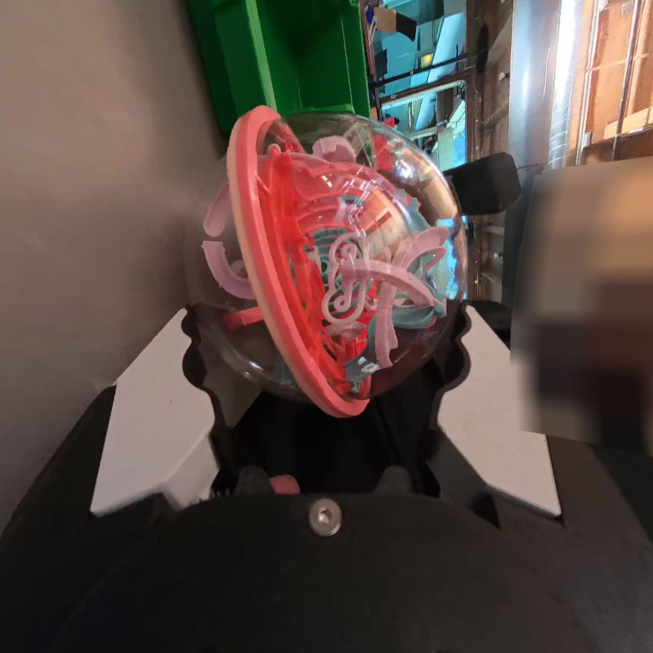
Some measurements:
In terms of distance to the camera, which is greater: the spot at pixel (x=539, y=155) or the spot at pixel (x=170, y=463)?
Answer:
the spot at pixel (x=539, y=155)
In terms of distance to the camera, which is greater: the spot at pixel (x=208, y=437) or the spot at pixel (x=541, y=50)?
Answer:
the spot at pixel (x=541, y=50)
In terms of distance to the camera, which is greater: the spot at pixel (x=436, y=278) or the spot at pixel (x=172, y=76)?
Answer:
the spot at pixel (x=172, y=76)
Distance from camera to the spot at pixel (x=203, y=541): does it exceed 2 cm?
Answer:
yes
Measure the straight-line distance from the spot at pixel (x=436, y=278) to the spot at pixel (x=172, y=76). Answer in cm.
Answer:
20.2 cm
